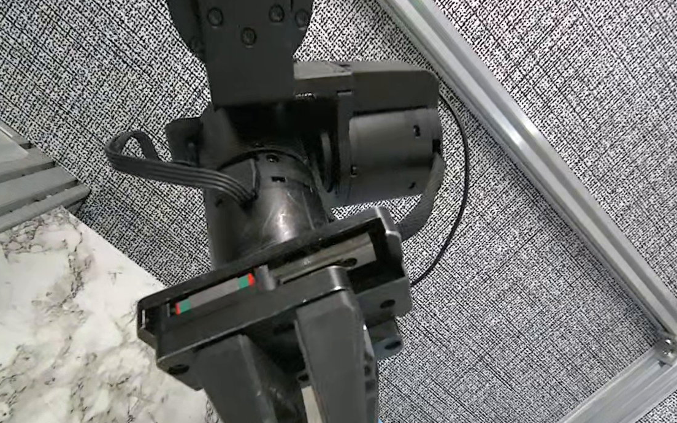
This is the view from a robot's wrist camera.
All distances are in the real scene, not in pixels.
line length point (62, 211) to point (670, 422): 80 cm
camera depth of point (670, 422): 56 cm
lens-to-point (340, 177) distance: 21 cm
